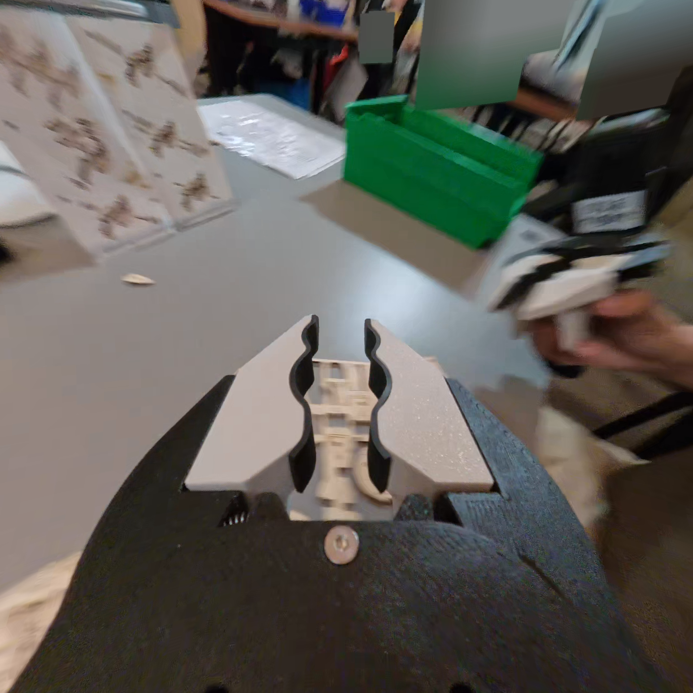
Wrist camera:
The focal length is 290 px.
The sheet at (343,408) has a depth from the camera of 24 cm.
Along the camera's viewing axis, the spot at pixel (221,30) is 186 cm out.
By my estimate, the spot at pixel (340,34) is 213 cm from the camera.
Out of the spot at pixel (38,357) and the spot at pixel (579,689), the one further from the camera is the spot at pixel (38,357).
The range from the camera to the spot at pixel (349,434) is 22 cm.
